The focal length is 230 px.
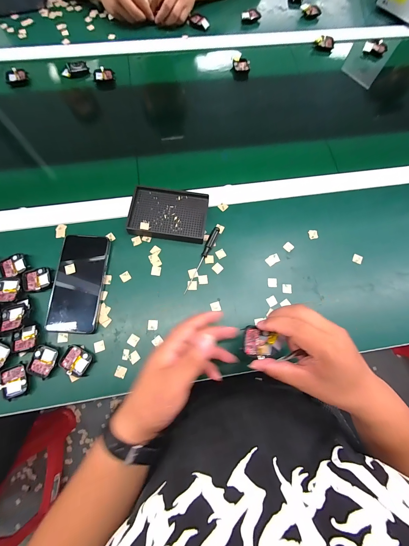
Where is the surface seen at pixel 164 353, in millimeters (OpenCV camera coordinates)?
(-46, 91, 258)

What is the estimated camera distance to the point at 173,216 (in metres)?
0.41

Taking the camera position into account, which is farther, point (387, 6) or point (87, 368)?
point (387, 6)

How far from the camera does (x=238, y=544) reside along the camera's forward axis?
162mm

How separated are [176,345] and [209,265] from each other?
0.17m

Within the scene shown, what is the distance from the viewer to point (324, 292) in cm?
39.8

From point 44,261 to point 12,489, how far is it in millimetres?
1075

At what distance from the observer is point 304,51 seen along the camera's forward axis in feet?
2.00

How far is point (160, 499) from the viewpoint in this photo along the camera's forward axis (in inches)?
8.16

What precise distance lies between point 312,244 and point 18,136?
913 millimetres

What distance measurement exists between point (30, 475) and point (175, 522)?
45.12 inches

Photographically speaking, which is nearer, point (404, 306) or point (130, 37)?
point (404, 306)

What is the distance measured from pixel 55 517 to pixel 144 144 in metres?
0.90

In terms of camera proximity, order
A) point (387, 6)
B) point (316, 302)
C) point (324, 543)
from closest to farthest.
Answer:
1. point (324, 543)
2. point (316, 302)
3. point (387, 6)

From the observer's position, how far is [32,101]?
0.54 m

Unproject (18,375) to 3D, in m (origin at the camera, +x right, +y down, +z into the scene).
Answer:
(-0.278, 0.153, 0.341)

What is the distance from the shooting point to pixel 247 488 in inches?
7.87

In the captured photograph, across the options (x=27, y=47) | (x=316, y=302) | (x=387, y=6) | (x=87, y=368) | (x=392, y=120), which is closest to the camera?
(x=87, y=368)

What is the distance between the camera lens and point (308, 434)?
270mm

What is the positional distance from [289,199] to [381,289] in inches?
9.07

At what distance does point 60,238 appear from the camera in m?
0.41

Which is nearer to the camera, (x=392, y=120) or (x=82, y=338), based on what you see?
(x=82, y=338)

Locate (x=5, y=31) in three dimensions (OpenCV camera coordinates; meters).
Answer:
(-0.494, -0.600, 0.567)
